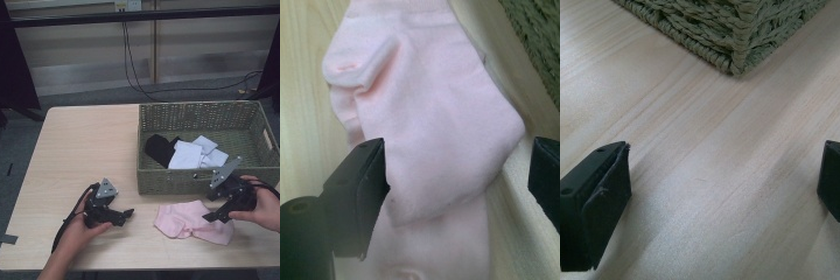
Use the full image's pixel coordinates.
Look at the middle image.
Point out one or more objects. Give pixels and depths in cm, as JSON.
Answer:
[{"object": "pink socks", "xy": [434, 127], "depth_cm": 15.3}]

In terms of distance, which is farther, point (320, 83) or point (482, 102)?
point (320, 83)

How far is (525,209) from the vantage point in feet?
0.438

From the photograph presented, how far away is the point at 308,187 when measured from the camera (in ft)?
0.516

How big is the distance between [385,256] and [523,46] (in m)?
0.149

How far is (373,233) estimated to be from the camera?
14.5 centimetres

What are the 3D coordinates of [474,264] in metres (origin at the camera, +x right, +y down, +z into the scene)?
(0.029, 0.065, 0.131)

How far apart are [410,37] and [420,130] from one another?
0.065 meters

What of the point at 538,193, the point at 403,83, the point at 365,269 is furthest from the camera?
the point at 403,83

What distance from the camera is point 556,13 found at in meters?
0.112

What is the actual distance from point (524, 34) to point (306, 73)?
0.144 m

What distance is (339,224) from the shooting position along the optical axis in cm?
6.9

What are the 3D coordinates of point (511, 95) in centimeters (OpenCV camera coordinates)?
(5.5, -2.7, 14.9)

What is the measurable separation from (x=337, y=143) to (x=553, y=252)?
0.137 m

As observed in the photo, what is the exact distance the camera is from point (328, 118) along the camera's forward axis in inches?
6.56

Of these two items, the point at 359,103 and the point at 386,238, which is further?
the point at 359,103

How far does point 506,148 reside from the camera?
142mm

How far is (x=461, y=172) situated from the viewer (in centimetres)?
14.4
